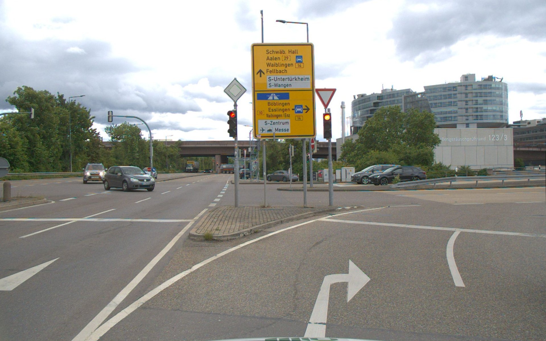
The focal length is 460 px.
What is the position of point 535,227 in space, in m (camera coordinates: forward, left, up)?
(11.61, -6.53, -1.44)

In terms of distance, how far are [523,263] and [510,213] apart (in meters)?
8.24

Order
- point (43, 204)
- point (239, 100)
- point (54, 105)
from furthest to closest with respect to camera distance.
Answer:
point (54, 105) > point (43, 204) > point (239, 100)

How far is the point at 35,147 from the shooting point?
54.9 metres

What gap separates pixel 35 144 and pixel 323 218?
5095cm

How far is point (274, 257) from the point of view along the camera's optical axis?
7.86 meters

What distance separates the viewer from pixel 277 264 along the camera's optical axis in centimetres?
730

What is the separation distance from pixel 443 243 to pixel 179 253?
5.26 m

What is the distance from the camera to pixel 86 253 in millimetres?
8149

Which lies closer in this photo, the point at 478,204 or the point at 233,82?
the point at 233,82

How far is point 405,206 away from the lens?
18120 millimetres

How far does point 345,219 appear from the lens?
13.1 metres

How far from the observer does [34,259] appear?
7497 mm

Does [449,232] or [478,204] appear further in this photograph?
[478,204]

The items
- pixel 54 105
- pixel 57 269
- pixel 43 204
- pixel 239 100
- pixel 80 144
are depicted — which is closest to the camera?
pixel 57 269

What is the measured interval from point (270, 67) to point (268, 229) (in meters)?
7.06

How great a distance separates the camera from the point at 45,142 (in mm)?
56909

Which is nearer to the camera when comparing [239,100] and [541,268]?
[541,268]

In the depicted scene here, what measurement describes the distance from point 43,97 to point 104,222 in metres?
47.8

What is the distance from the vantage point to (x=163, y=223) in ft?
40.7

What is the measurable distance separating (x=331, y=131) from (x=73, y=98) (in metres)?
59.4

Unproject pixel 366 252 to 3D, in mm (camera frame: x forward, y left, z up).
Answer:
(8430, -1639, -1483)

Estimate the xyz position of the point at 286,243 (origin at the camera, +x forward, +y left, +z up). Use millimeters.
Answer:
(9225, -176, -1461)
